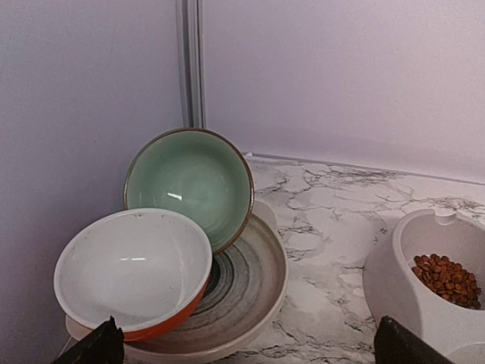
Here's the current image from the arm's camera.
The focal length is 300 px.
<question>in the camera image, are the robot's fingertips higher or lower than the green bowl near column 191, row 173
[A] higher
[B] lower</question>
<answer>B</answer>
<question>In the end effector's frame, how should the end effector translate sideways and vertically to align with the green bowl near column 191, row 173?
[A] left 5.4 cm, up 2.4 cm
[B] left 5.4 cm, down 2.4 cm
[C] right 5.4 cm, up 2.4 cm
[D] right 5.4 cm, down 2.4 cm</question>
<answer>B</answer>
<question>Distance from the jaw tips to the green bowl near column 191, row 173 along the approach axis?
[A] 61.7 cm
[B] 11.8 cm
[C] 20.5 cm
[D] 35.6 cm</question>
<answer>C</answer>
